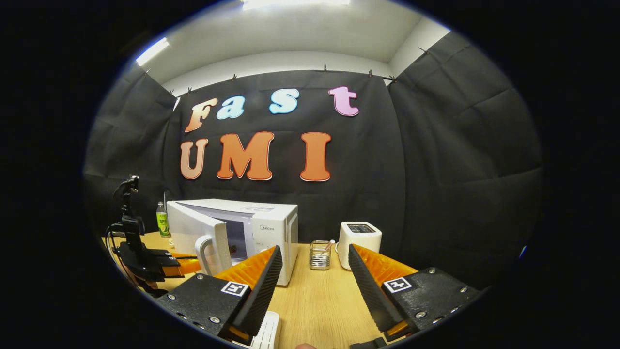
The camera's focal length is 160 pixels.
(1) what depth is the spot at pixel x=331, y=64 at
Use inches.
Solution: Roughly 39 in from the viewpoint.
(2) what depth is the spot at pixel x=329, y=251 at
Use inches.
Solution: Roughly 19 in from the viewpoint.
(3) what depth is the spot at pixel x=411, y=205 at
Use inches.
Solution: Roughly 29 in from the viewpoint.
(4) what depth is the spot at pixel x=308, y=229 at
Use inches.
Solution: Roughly 31 in from the viewpoint.
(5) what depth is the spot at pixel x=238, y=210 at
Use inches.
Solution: Roughly 15 in from the viewpoint.
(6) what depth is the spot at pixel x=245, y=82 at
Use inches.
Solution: Roughly 35 in from the viewpoint.
